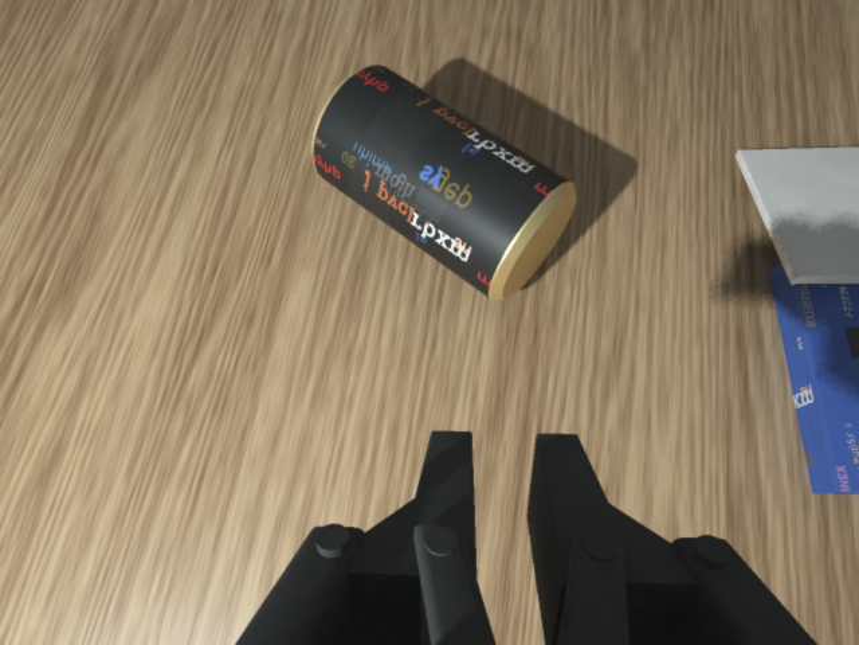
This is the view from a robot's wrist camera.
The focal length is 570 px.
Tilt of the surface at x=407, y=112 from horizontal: 8°
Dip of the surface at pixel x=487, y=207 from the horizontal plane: 22°
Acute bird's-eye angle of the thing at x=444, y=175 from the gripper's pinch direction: 38°
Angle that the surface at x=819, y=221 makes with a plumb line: 73°
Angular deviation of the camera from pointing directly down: 20°
